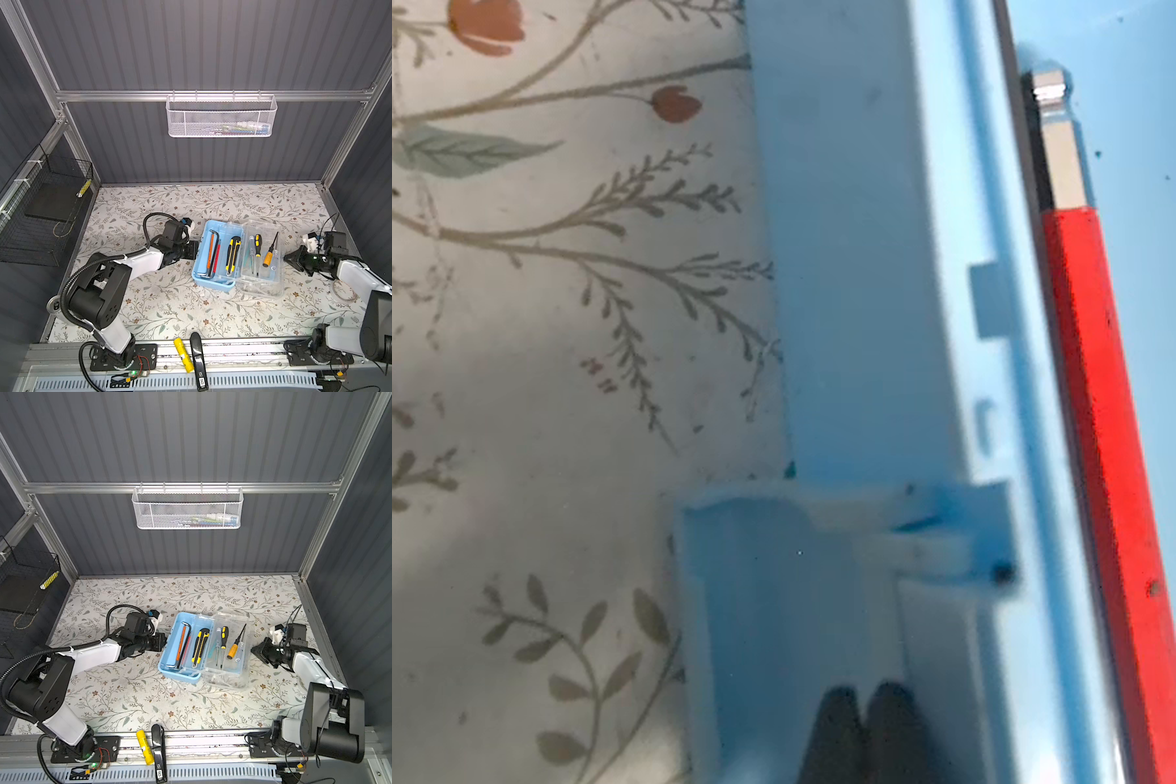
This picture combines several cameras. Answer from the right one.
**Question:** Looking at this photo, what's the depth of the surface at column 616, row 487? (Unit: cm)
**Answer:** The surface at column 616, row 487 sits about 14.2 centimeters away.

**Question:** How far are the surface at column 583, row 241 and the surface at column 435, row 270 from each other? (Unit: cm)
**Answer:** Best guess: 2.1 centimeters.

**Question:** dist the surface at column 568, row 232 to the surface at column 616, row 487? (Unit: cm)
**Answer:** Around 3.8 centimeters.

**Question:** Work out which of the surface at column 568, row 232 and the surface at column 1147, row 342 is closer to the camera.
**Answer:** That's the surface at column 568, row 232.

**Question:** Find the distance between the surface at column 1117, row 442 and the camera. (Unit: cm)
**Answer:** 14.9 centimeters.

